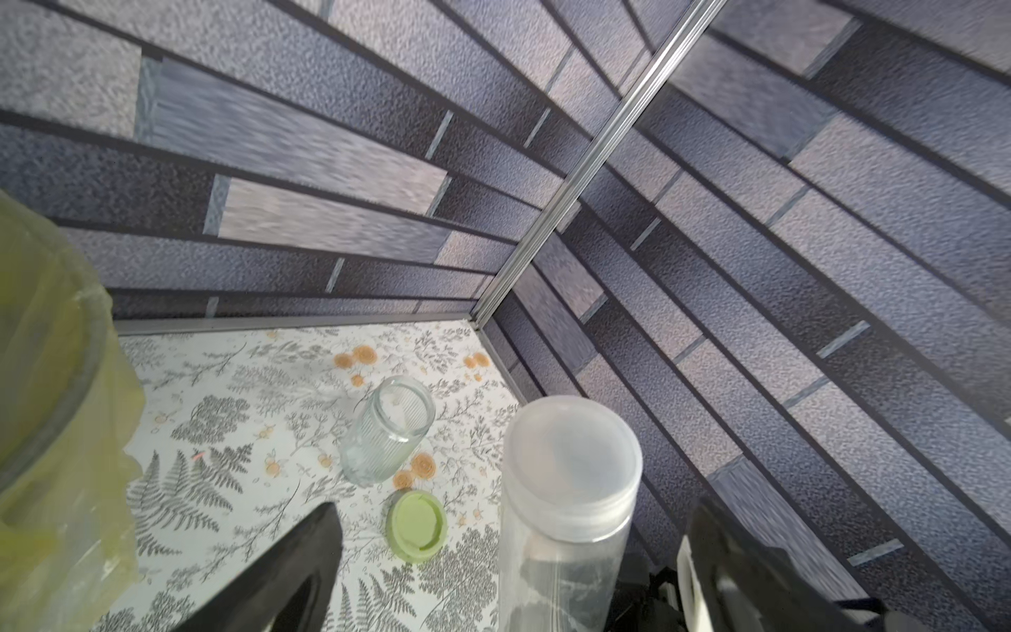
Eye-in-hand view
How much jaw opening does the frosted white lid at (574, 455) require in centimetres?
Approximately 5.1 cm.
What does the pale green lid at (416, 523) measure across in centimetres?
Approximately 8.0 cm.
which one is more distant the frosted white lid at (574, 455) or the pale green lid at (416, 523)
The pale green lid.
